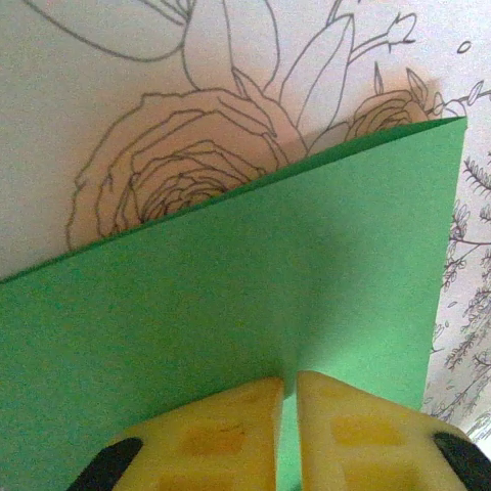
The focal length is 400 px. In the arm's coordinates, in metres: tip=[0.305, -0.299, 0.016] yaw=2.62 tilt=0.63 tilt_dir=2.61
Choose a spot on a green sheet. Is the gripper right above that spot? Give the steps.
Green sheet: pixel (257, 287)
Going straight down, the gripper lands at: (284, 389)
Offset right in the picture ≈ -0.008 m
Offset up in the picture ≈ 0.032 m
Picture right, in the arm's axes = (cos(yaw), sin(yaw)) = (cos(2.62), sin(2.62)) = (-0.867, 0.498)
Picture up, in the arm's axes = (-sin(yaw), cos(yaw)) = (-0.498, -0.867)
Move = offset right × picture right + offset up × picture up = -0.008 × (-0.867, 0.498) + 0.032 × (-0.498, -0.867) = (-0.009, -0.032) m
Target = tip + move = (0.305, -0.299) + (-0.009, -0.032) = (0.296, -0.331) m
Length of the move = √((-0.009)² + (-0.032)²) = 0.033 m
Lined up (within 0.02 m)? 0.033 ≥ 0.02, so no
